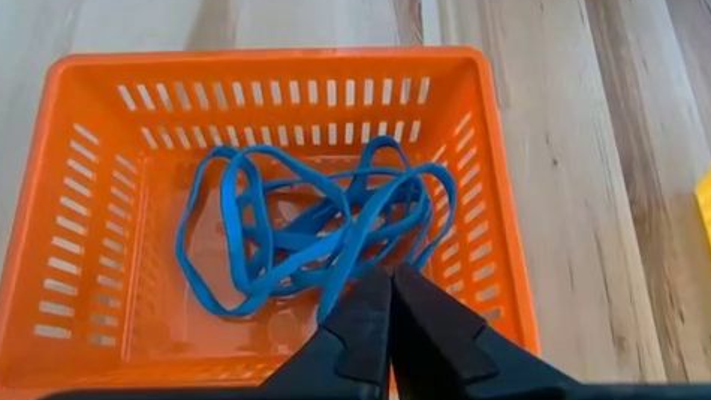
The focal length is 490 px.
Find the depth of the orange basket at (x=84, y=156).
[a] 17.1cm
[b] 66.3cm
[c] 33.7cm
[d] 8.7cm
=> [a] 17.1cm
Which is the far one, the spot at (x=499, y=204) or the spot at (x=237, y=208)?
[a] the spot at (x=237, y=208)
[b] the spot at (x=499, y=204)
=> [a] the spot at (x=237, y=208)
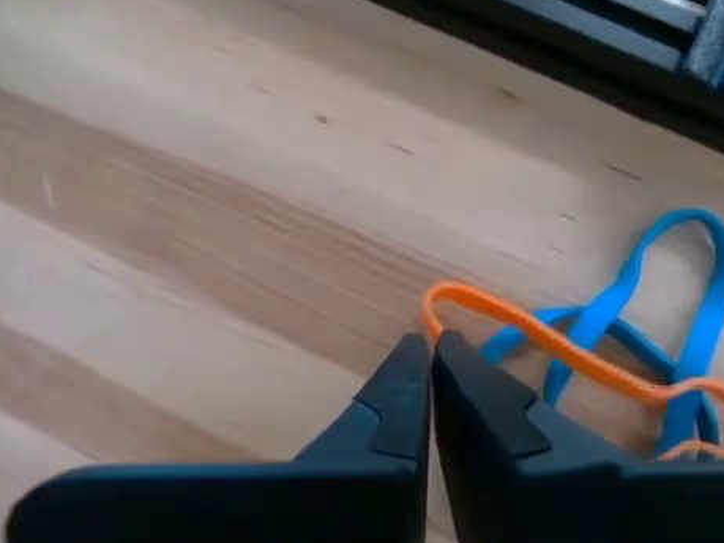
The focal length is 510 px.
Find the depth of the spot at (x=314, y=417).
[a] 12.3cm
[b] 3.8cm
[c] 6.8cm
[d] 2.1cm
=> [a] 12.3cm
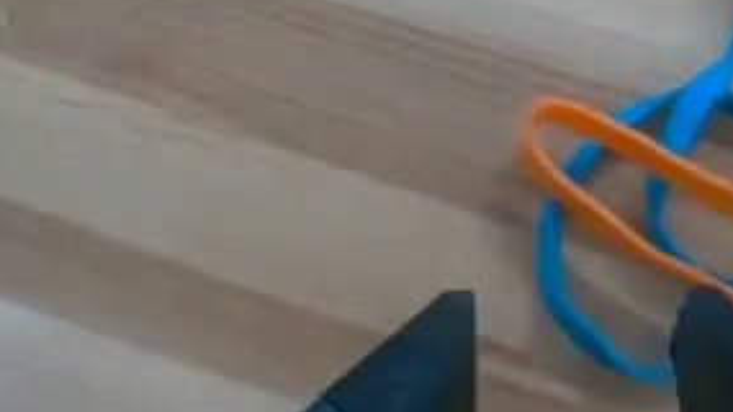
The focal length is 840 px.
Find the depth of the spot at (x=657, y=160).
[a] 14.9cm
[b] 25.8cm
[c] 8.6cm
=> [a] 14.9cm
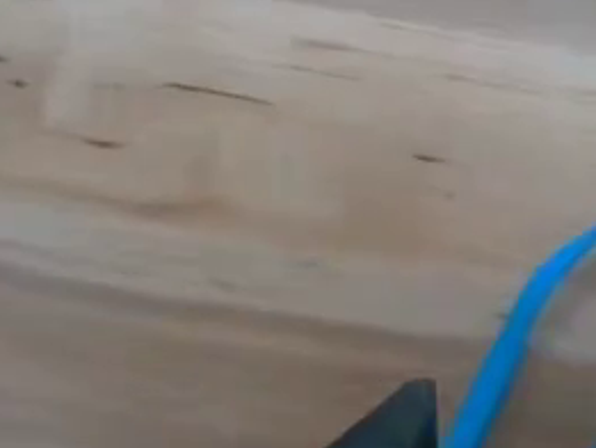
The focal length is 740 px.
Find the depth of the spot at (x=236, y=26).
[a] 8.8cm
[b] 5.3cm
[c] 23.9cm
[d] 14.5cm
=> [d] 14.5cm
